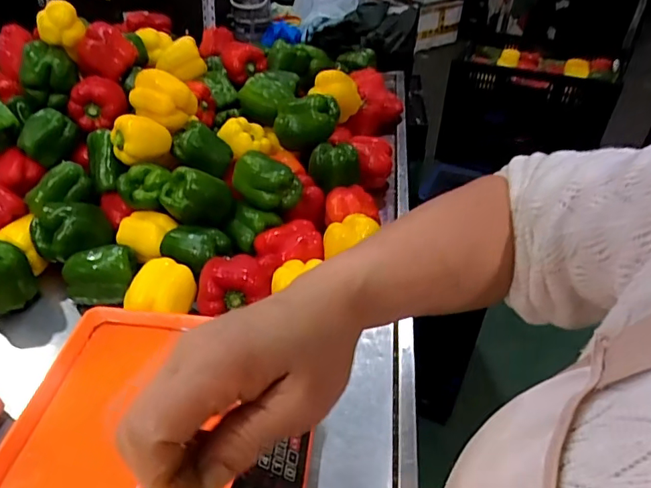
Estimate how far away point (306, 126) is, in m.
0.884
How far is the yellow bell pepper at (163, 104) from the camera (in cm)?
85.9
